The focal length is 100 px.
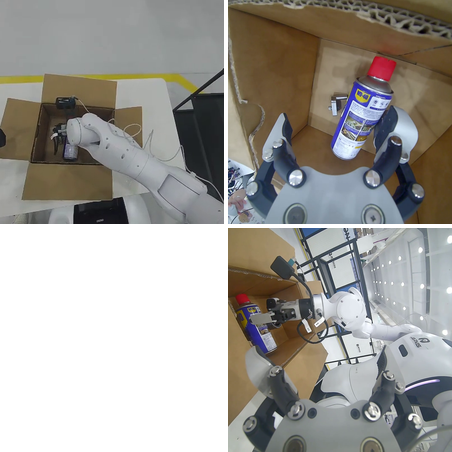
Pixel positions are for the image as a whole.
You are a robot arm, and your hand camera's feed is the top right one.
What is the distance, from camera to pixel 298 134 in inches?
10.00

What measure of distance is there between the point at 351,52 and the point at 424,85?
0.452ft

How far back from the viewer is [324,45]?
18.4 centimetres

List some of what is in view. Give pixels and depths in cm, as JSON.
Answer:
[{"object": "blue spray can", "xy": [363, 119], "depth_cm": 15.5}]

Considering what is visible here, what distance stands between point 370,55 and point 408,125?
14.2 centimetres

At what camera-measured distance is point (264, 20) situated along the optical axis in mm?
84

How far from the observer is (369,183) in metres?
0.054

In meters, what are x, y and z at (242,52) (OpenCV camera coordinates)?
(-0.086, -0.052, 0.080)

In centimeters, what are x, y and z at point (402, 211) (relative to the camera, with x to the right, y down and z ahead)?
(3.6, 5.8, 5.4)

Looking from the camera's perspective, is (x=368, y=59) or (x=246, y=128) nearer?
(x=246, y=128)

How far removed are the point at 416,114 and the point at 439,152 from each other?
85mm

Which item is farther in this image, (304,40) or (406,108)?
(406,108)

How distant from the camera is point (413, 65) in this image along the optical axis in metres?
0.153

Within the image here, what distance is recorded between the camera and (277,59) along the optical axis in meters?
0.117

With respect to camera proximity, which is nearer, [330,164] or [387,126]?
[387,126]

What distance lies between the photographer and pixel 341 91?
21.4 cm

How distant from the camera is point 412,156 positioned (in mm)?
224

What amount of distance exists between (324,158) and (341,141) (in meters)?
0.063
